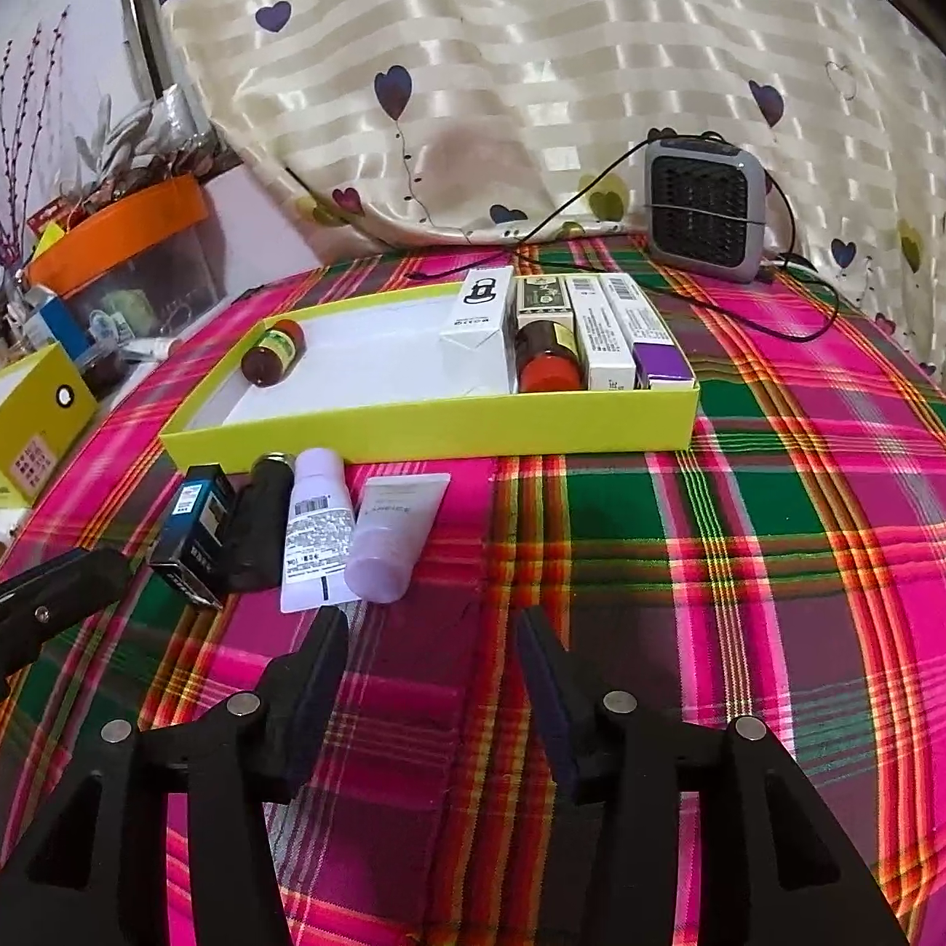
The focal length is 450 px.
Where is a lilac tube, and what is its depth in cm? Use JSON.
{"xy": [394, 539], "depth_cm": 15.2}
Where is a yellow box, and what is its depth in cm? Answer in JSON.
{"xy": [434, 430], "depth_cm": 19.3}
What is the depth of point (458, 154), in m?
0.36
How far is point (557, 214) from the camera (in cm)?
43.5
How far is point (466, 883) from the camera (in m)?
0.09
